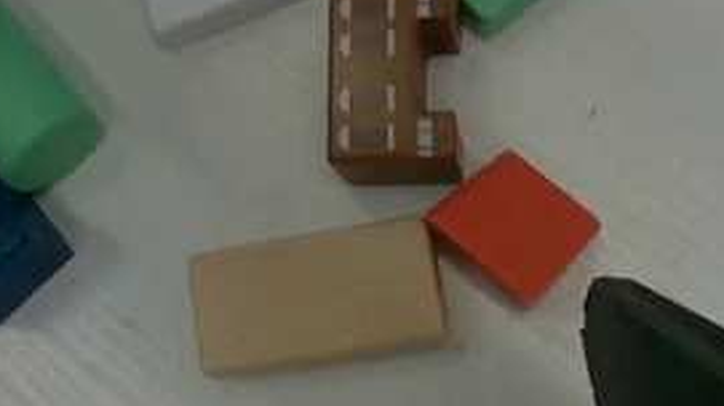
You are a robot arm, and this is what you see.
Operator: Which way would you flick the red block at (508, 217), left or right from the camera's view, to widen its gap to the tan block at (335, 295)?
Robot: Right.
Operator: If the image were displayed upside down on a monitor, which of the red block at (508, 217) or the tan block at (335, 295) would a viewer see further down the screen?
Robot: The red block.
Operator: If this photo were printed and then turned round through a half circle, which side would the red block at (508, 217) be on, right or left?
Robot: Left.
